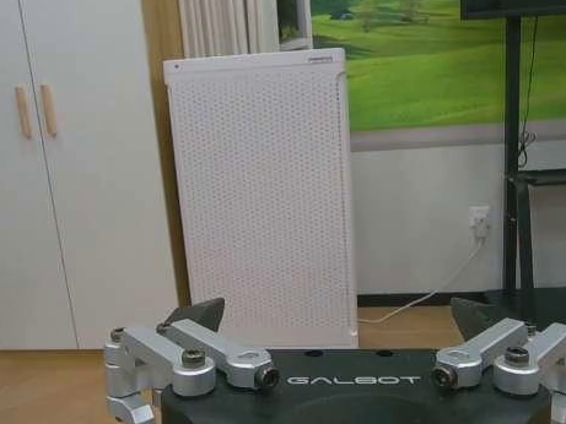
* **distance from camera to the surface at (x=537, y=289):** 6.3 feet
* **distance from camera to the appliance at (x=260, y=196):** 5.0 feet
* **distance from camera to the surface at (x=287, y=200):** 5.0 feet
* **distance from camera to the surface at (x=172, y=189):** 5.4 feet
